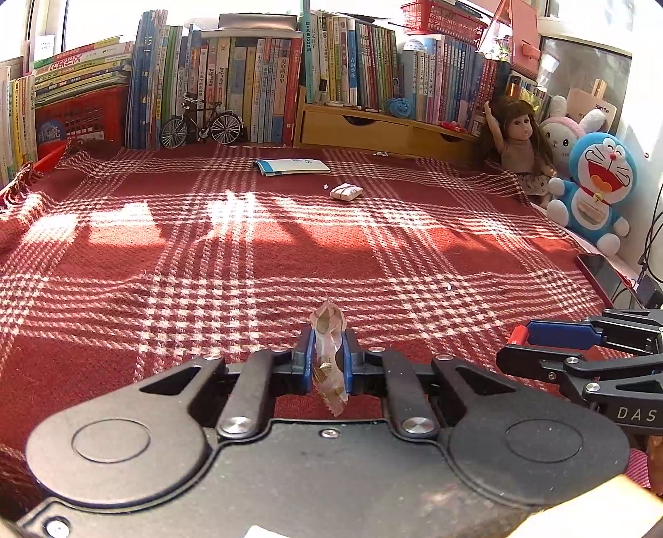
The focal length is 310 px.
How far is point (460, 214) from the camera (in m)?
0.436
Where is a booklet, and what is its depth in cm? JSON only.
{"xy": [290, 166], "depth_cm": 45.7}
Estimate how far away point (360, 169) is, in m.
0.519
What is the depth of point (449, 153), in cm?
67.4
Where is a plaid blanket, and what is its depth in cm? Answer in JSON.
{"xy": [249, 269], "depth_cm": 25.7}
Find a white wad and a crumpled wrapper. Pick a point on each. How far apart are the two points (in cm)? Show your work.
White wad: pixel (346, 191), depth ≈ 39.0 cm
Crumpled wrapper: pixel (328, 331), depth ≈ 13.4 cm
Difference in the image plane ≈ 12.2 cm
Depth difference = 39.0 - 13.4 = 25.6 cm
Distance = √(difference in the image plane² + depth difference²) = √(12.2² + 25.6²) = 28.4 cm
